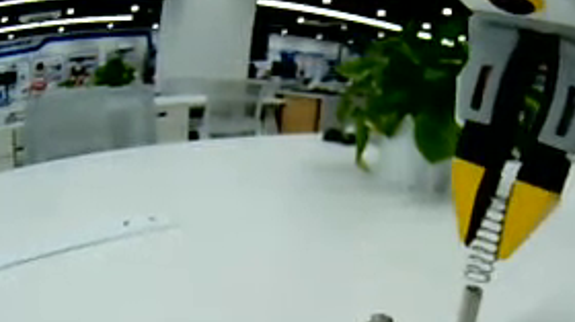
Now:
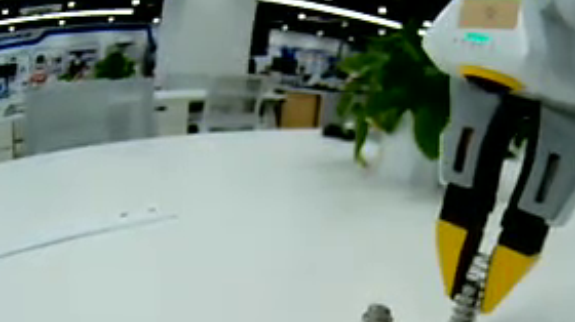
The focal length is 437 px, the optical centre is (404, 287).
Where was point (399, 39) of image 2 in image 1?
[398, 43]
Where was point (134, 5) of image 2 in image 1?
[133, 11]
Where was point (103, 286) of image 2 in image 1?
[106, 296]
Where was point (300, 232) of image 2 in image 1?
[302, 239]
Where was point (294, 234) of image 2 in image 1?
[296, 241]
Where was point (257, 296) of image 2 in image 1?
[260, 305]
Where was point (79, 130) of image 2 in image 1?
[79, 138]
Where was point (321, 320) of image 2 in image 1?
out of view
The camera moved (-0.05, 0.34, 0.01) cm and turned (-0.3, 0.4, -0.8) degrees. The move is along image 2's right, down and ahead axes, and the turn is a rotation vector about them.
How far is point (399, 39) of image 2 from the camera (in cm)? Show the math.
In image 1: (398, 43)
Lens distortion: too large to triangulate
Estimated depth ≈ 63.1 cm
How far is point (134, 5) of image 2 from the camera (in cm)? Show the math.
In image 1: (133, 11)
Lens distortion: too large to triangulate
Estimated depth ≈ 429.4 cm
